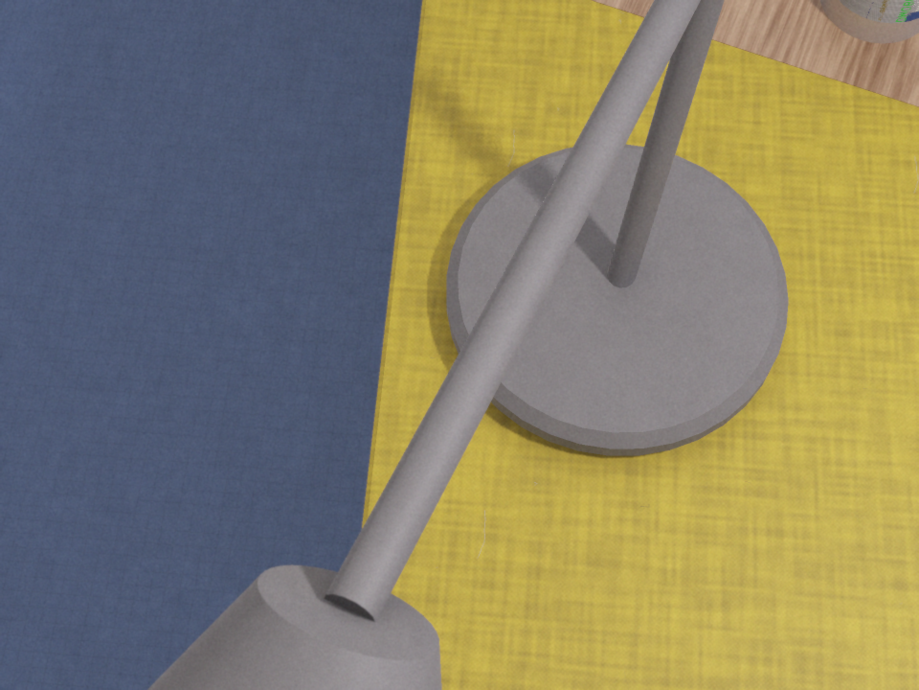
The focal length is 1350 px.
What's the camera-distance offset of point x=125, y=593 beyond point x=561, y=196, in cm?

Point x=125, y=593 is farther from the camera than point x=561, y=196 by 88 cm.

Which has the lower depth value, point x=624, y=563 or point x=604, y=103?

Of point x=624, y=563 and point x=604, y=103, the shallower in depth is point x=604, y=103.

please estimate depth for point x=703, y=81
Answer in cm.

Along the camera's viewing axis, point x=703, y=81 is 62 cm out.

